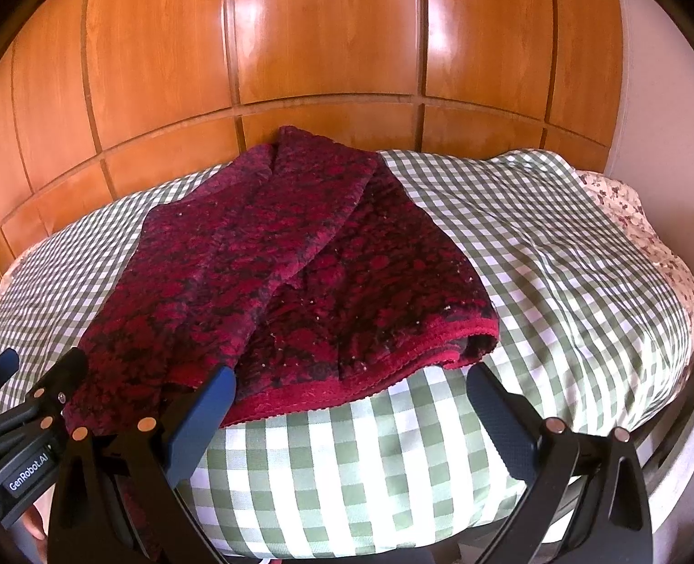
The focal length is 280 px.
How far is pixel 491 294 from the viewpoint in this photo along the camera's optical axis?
0.841ft

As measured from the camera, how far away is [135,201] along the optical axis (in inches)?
18.21

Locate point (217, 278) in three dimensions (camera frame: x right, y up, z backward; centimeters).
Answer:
(-10.4, 0.4, -20.8)

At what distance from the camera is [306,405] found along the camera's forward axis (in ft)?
0.513

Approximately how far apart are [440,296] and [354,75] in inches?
20.28

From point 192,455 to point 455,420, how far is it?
17.1 cm

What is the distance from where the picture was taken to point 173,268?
0.677 ft

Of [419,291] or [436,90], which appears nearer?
[419,291]

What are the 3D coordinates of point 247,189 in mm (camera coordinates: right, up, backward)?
(-123, 115, -319)

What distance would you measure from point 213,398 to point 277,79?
0.590 metres

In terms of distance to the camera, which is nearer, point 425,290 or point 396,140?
point 425,290

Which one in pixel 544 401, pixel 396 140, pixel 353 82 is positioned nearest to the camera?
pixel 544 401

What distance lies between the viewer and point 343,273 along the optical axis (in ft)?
0.861

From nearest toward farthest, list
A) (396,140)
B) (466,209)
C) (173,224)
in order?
1. (173,224)
2. (466,209)
3. (396,140)

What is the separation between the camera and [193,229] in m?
0.260

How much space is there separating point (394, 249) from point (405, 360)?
134 mm

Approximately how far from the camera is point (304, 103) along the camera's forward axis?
49.7cm

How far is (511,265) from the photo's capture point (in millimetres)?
288

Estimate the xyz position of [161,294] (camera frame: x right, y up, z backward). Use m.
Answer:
(-0.141, -0.009, -0.178)

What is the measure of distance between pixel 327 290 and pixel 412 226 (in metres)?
0.131

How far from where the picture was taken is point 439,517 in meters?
0.132

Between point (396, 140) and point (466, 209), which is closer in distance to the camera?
point (466, 209)

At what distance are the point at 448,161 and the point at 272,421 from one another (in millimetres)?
540
